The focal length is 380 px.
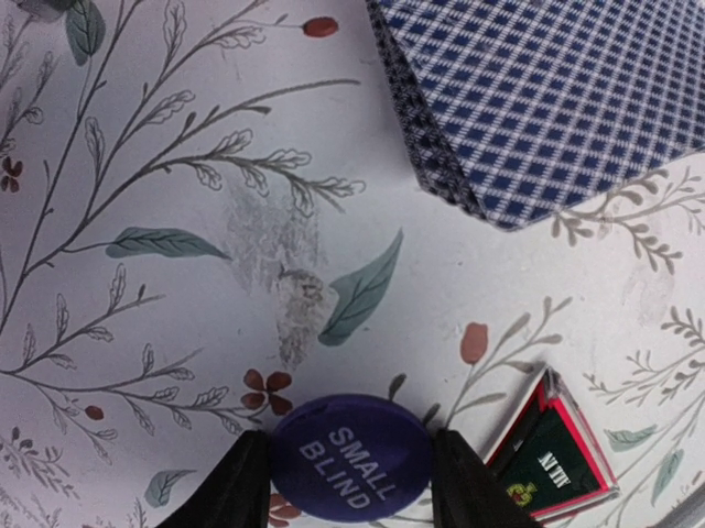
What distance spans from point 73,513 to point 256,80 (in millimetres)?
183

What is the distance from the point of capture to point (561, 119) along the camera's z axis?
0.167 ft

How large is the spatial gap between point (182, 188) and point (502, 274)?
79mm

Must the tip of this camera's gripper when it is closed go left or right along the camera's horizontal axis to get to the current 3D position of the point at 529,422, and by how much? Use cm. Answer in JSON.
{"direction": "right", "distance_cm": 4.9}

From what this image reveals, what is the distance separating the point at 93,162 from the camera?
0.266 ft

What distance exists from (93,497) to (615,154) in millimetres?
189

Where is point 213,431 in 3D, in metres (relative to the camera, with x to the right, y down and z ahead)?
(-0.039, 0.049, 0.094)

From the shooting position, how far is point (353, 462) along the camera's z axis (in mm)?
90

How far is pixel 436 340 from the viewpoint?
0.088 metres

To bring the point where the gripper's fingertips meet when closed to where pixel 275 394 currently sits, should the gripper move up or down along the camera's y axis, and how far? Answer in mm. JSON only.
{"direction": "up", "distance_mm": 17}

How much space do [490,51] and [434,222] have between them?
4.0 centimetres

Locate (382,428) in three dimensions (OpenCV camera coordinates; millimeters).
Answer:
(8, 43, 88)

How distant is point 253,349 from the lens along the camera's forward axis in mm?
89

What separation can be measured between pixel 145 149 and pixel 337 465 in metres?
0.095

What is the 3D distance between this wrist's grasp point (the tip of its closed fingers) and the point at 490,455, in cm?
4.1

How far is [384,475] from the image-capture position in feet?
0.298

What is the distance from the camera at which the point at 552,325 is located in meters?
0.087

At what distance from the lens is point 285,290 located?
0.283 feet

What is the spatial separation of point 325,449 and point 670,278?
0.368ft

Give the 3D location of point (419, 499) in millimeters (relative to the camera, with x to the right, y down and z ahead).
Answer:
(21, 74, 98)

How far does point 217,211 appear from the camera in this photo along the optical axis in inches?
3.28

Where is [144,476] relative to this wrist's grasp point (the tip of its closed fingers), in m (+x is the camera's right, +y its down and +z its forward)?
(-0.069, 0.022, 0.005)
